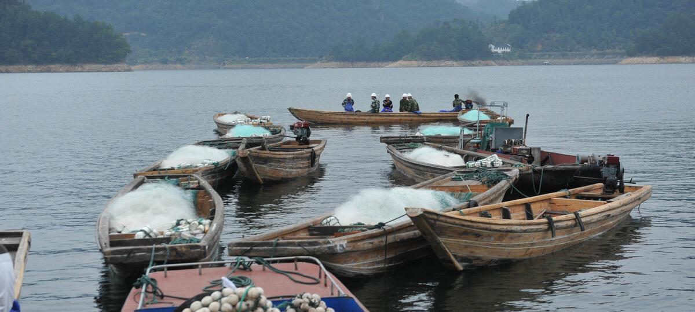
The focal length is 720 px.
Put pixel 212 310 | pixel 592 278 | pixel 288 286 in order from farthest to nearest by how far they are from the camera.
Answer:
pixel 592 278 > pixel 288 286 > pixel 212 310

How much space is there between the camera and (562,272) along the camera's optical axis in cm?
1394

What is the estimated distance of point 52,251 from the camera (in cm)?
1605

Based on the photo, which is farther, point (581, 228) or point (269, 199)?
point (269, 199)

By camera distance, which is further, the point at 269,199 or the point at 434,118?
the point at 434,118

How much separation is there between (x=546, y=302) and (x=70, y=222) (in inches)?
490

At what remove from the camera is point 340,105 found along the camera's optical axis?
70625 mm

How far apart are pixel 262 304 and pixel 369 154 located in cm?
2380

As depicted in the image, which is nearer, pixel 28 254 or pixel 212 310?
pixel 212 310

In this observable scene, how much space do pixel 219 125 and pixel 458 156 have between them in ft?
60.2

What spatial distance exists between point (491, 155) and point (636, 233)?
536 centimetres

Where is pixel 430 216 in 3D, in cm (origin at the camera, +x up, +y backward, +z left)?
(-101, -1198, -136)

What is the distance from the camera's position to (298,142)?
26484 millimetres

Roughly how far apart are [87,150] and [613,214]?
86.8 feet

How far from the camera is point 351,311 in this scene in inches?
353

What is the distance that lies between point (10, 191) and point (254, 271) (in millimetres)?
16045

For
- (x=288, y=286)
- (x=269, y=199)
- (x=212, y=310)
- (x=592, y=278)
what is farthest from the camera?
(x=269, y=199)

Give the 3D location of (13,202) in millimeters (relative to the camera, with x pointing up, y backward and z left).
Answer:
(-1402, -21656, 9980)

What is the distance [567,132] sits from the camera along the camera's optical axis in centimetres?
4062

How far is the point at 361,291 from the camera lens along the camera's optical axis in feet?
41.6

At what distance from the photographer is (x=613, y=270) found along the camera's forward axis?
46.5 ft

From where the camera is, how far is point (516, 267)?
45.8 ft

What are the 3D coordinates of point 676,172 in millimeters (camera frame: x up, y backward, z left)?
(-588, -25375, -11532)
